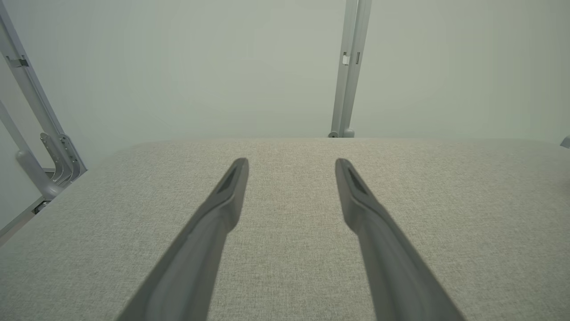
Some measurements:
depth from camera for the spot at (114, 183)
34 centimetres.
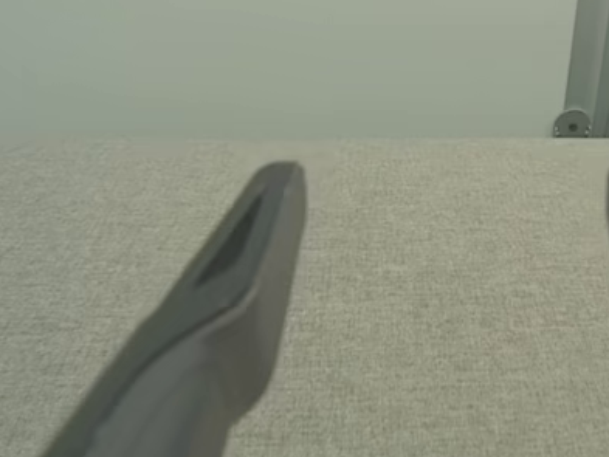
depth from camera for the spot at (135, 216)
35 centimetres.
